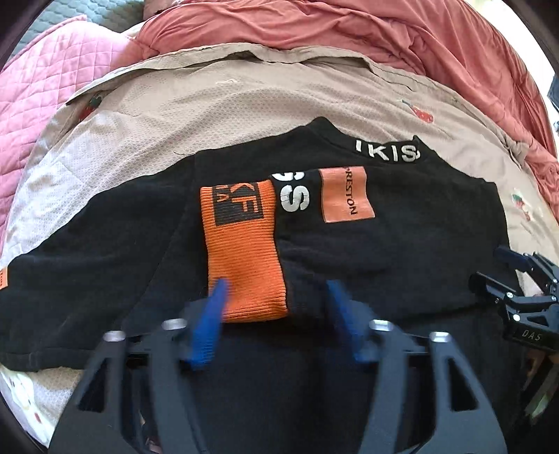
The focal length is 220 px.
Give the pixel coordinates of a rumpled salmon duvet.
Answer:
(384,38)

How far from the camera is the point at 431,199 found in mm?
168

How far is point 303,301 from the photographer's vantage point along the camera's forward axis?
11.7 cm

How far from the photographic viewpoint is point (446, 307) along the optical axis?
0.388ft

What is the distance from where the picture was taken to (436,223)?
15.6cm

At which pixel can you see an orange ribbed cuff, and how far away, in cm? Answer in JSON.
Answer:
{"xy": [241, 251], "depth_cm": 12.3}

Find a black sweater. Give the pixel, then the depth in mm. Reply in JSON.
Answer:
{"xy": [402, 251], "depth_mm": 140}

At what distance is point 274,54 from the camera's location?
0.308 metres

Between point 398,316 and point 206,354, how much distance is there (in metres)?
0.116

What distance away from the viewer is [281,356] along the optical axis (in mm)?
102

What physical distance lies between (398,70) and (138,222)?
0.546 meters

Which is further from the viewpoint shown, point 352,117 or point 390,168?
point 352,117

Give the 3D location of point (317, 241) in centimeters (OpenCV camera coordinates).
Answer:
(2.6, 0.7, 13.9)

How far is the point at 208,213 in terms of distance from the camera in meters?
0.131

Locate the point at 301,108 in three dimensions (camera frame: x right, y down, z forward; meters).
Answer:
(0.028, -0.141, 0.218)

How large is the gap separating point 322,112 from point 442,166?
16.2cm

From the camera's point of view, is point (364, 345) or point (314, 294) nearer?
point (364, 345)

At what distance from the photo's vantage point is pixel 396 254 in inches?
5.46

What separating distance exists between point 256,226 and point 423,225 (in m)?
0.139

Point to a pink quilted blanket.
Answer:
(45, 115)

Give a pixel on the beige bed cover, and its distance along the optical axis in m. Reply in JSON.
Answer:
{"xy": [210, 115], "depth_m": 0.205}

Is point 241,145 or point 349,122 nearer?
point 241,145
